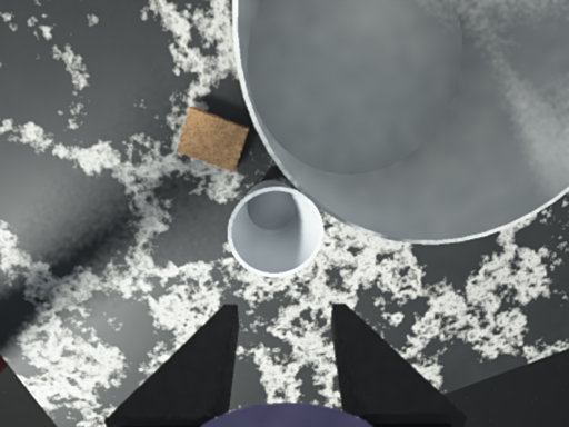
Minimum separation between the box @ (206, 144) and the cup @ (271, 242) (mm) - 21 millimetres
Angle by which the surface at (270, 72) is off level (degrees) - 0 degrees
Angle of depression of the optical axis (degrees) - 72 degrees
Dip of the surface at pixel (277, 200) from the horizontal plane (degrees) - 0 degrees
